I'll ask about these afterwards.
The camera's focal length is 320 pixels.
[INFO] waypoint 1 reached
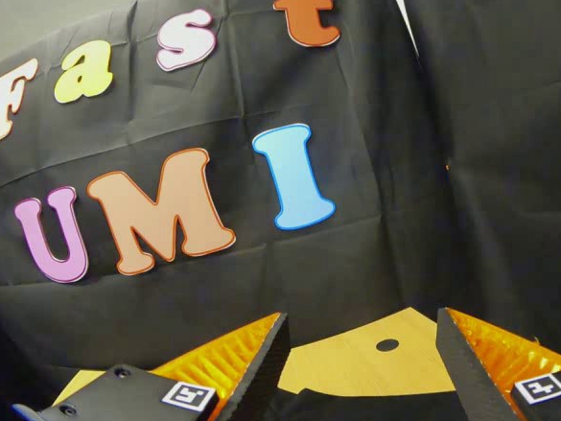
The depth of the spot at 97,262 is eighty centimetres.
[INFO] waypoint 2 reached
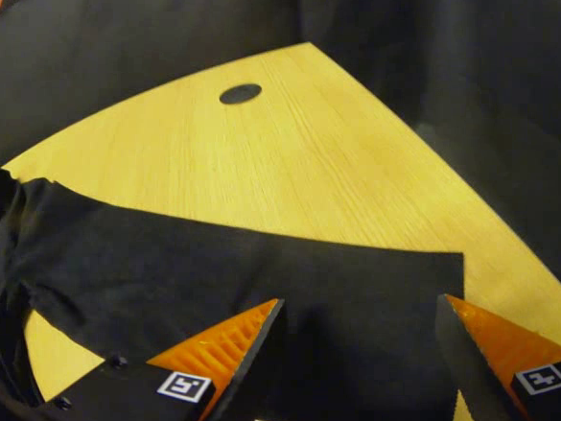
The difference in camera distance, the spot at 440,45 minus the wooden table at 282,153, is thirty-one centimetres.
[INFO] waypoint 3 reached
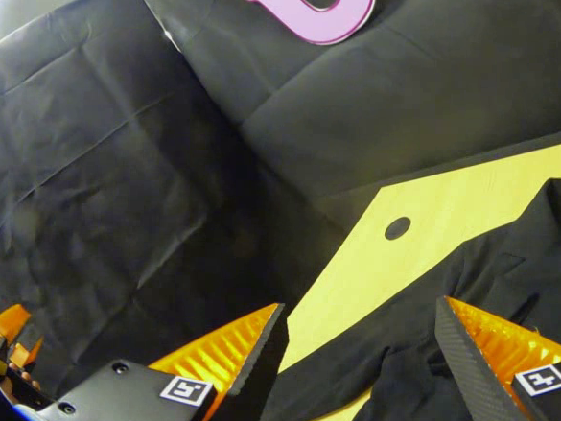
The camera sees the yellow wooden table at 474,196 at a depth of forty-one centimetres.
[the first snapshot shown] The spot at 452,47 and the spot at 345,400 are one hundred sixteen centimetres apart.
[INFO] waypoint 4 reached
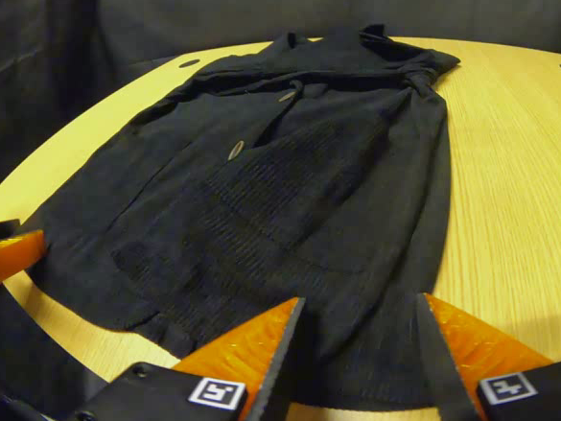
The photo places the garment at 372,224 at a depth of nineteen centimetres.
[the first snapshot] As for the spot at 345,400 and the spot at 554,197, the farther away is the spot at 554,197.
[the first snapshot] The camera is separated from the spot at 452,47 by eighty-one centimetres.
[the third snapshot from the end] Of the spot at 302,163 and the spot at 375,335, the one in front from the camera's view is the spot at 375,335.
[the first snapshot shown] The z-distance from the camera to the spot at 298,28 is eighty-nine centimetres.
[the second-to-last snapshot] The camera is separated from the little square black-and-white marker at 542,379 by five centimetres.
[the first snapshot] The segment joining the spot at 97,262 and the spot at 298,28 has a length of one hundred three centimetres.
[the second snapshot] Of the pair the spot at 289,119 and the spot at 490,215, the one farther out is the spot at 289,119.
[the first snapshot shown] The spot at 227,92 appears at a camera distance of eighty-six centimetres.
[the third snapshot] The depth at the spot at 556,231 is twenty-two centimetres.
